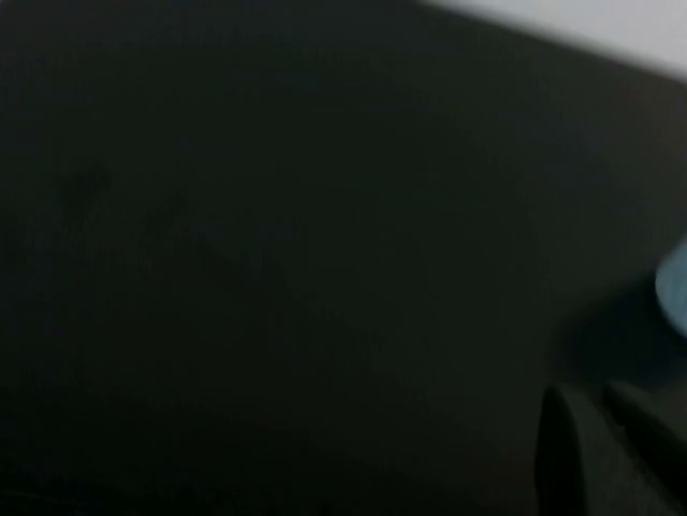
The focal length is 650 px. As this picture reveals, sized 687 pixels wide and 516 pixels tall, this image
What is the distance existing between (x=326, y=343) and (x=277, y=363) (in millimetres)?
25

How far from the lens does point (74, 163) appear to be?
0.31m

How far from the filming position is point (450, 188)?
1.237 ft

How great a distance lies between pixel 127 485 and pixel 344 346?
0.11m

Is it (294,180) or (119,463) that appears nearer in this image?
(119,463)

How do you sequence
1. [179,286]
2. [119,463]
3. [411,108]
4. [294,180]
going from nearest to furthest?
[119,463] → [179,286] → [294,180] → [411,108]

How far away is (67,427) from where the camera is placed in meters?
0.24

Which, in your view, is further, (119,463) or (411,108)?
(411,108)

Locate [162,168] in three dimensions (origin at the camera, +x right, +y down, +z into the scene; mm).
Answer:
(-91, -48, 327)

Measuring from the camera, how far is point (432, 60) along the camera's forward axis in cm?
44.5

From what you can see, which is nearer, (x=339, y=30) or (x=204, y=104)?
(x=204, y=104)

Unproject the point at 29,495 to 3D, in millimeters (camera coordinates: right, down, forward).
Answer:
(-110, 80, 229)

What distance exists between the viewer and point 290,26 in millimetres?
424

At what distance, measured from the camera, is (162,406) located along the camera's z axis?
259 millimetres

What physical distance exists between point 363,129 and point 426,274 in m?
0.10

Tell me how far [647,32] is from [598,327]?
27.6cm

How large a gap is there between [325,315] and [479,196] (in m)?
0.13

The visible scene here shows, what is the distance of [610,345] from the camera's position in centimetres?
34.4

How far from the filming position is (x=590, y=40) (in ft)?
1.67

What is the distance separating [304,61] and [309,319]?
186 millimetres

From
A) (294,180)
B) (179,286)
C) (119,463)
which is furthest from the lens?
(294,180)

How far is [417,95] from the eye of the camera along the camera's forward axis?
419mm

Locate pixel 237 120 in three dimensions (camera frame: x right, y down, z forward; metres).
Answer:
(-0.060, -0.079, 0.361)
